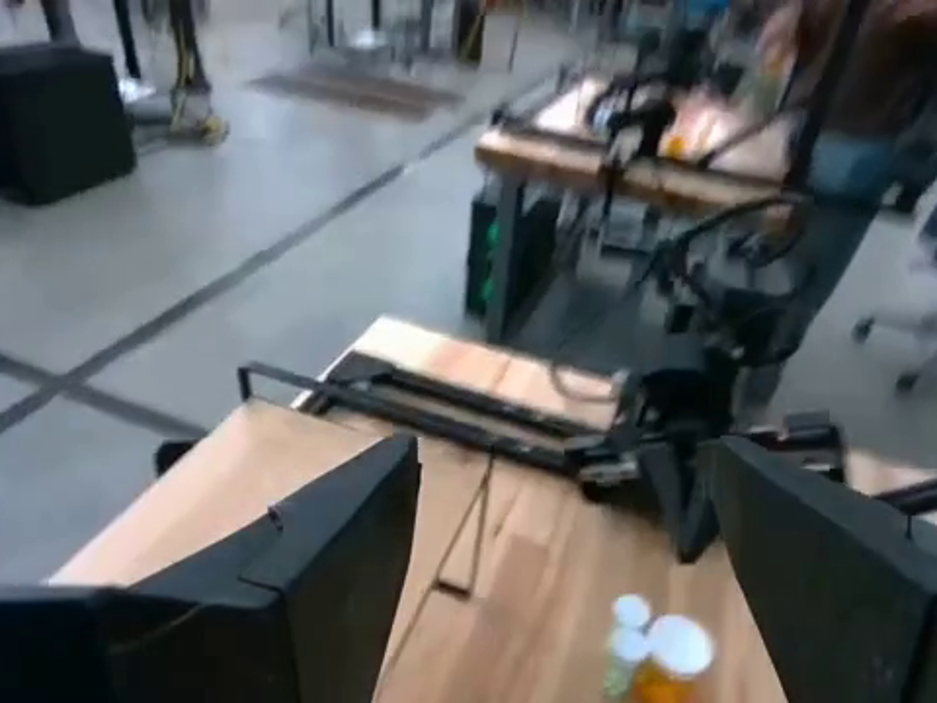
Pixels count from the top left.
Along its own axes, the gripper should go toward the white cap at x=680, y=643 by 10.3 cm right and 29.0 cm down.
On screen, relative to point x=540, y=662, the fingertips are higher.
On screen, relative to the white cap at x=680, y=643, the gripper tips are higher.
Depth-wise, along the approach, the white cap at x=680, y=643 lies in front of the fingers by 25.6 cm.
